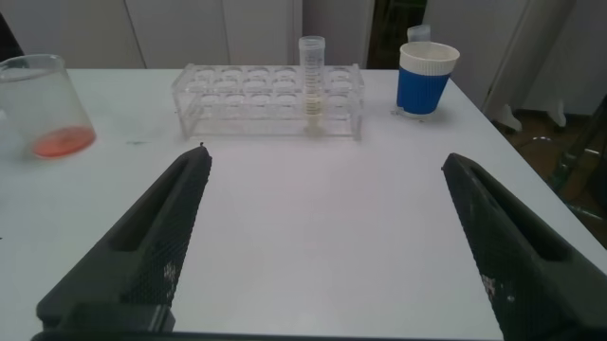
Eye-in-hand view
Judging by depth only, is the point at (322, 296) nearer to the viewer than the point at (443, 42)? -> Yes.
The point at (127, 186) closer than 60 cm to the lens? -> Yes.
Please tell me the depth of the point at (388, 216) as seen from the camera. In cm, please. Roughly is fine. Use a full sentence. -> From the lens, the point at (388, 216) is about 31 cm away.
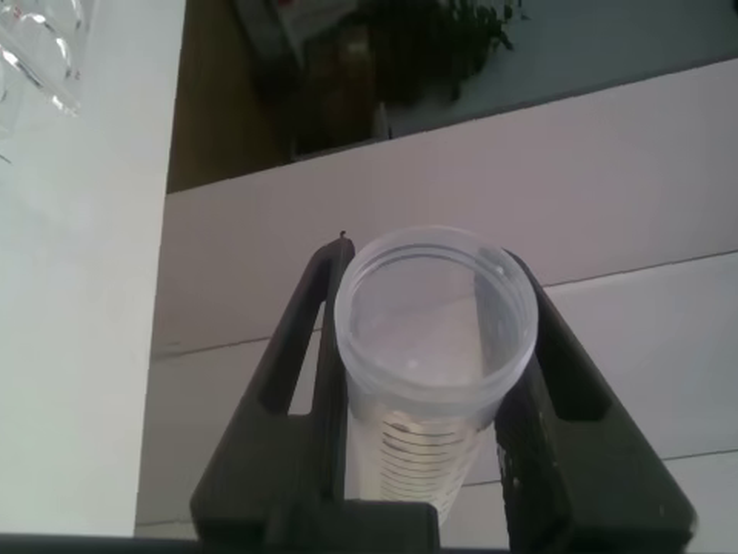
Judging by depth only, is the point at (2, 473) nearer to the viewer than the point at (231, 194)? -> Yes.
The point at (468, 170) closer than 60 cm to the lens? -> No.
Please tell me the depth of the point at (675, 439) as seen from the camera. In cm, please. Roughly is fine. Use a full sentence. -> From the lens, the point at (675, 439) is about 95 cm away.
